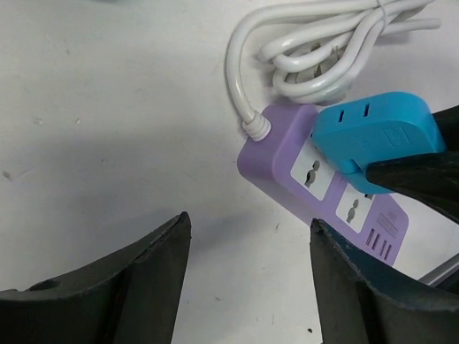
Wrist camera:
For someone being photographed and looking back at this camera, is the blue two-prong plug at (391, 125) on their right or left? left
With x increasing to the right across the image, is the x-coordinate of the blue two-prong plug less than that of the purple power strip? no
